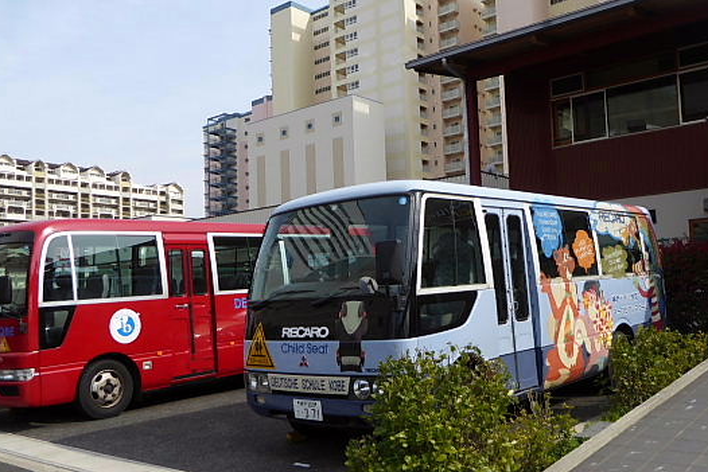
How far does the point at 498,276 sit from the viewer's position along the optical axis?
22.3 ft

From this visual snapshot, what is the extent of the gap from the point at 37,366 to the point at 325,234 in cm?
443

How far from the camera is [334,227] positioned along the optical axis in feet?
20.7

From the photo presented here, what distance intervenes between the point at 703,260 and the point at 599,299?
3852 millimetres

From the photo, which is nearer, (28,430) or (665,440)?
(665,440)

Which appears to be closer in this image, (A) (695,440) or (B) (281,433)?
(A) (695,440)

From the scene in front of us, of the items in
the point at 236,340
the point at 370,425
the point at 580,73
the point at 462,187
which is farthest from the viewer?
the point at 580,73

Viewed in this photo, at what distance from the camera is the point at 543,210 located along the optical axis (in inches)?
311

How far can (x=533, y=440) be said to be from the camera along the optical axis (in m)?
5.07

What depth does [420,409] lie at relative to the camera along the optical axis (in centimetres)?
449

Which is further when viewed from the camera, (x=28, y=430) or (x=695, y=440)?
(x=28, y=430)

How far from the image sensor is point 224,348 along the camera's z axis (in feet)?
33.7

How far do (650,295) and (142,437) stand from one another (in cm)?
785

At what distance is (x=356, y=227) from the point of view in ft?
20.2

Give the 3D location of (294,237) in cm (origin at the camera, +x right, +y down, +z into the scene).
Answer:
(-60, 1, 656)

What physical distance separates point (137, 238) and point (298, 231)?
12.7 feet

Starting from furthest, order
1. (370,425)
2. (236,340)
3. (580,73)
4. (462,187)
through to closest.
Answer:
1. (580,73)
2. (236,340)
3. (462,187)
4. (370,425)

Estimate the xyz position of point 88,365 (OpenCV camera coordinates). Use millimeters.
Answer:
(-3598, 1749, 8684)

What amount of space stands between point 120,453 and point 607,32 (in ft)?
46.4

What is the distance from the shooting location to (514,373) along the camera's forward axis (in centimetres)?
683

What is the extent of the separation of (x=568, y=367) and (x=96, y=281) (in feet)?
20.4

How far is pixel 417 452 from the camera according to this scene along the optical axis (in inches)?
172

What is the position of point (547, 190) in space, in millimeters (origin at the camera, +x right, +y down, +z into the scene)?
(5133, -1210, 17668)
